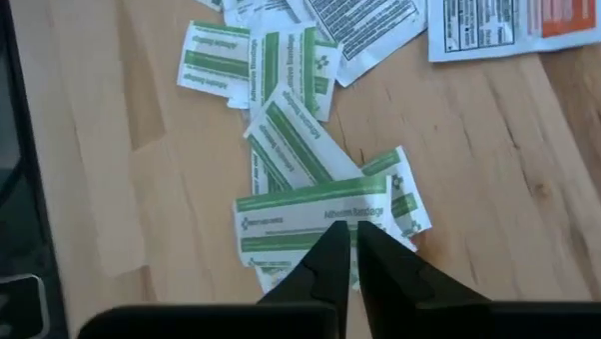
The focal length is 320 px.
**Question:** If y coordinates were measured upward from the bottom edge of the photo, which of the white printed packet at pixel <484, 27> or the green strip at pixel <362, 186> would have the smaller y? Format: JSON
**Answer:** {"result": "the green strip"}

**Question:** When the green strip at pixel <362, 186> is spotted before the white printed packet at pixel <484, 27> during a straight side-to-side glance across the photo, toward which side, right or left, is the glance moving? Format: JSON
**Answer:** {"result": "right"}

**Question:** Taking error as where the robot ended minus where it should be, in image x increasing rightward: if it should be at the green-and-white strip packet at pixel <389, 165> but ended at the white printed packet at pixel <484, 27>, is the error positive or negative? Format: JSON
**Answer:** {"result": "positive"}

